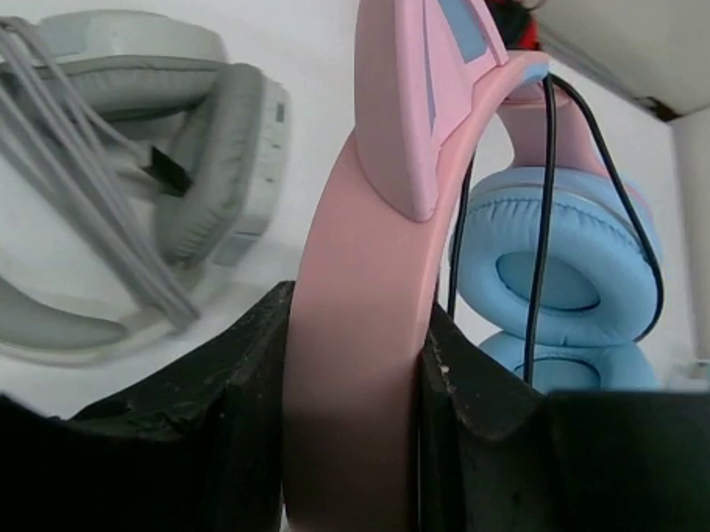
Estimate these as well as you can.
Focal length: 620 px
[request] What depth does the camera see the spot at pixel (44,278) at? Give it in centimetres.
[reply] 34.7 cm.
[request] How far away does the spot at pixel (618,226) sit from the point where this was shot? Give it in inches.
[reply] 8.1 in, roughly.
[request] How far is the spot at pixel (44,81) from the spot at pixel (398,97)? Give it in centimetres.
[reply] I'd say 25.9 cm.
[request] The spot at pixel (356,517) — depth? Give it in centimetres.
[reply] 11.4 cm.
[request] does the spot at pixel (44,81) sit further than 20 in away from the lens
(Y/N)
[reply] N
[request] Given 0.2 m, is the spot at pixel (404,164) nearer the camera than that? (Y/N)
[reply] Y
